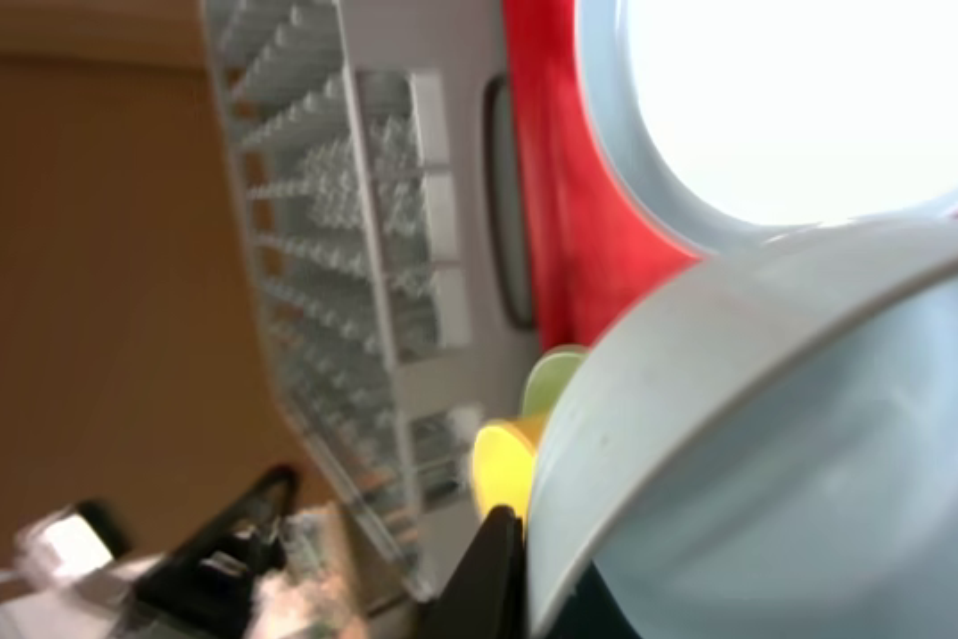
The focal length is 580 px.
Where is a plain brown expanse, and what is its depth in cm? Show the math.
Location: (116, 411)
Edge pixels: (132, 66), (132, 527)
Apparent span = 527 − 66 = 461 px
Real span ≈ 62.2 cm
Distance = focal length × real span / apparent span = 580 × 62.2 / 461 = 78.3 cm
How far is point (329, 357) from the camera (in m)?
0.605
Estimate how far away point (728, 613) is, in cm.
13.7
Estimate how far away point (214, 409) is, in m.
0.821
